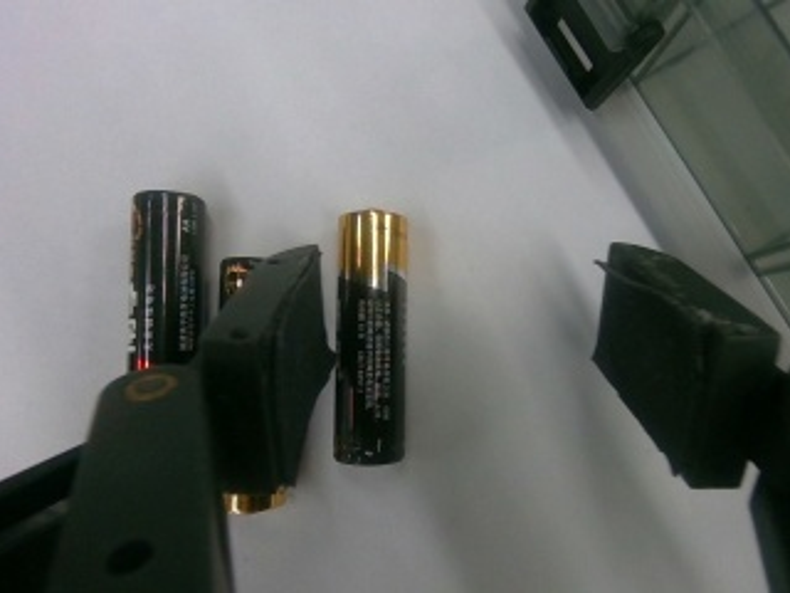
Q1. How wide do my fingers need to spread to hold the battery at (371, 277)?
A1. Maybe 1.3 cm.

